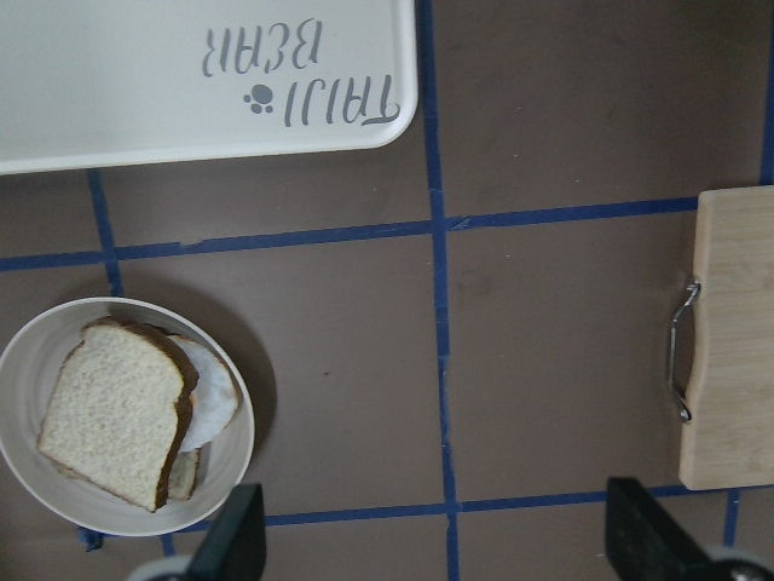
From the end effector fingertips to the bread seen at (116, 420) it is 12.8 inches.
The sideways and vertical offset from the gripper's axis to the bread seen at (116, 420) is 8.3 inches to the left and 2.5 inches down.
